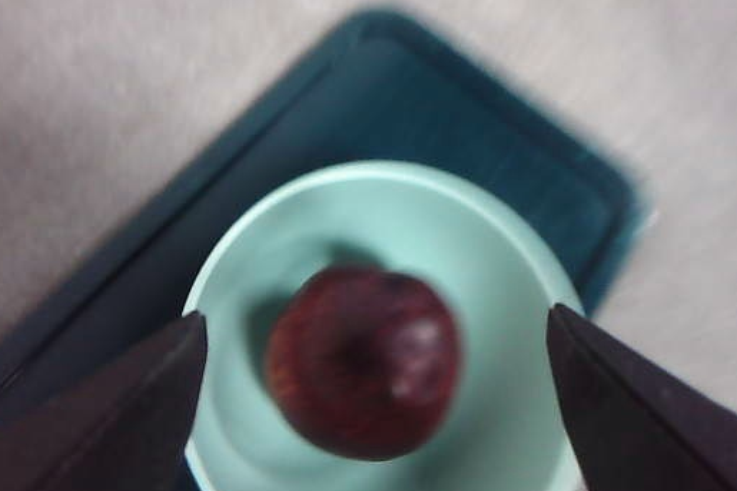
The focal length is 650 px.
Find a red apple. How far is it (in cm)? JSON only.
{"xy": [364, 348], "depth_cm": 19.1}
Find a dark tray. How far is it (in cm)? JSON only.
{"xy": [384, 90], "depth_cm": 29.3}
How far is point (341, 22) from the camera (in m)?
0.305
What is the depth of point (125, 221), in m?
0.253
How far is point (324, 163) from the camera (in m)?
0.274
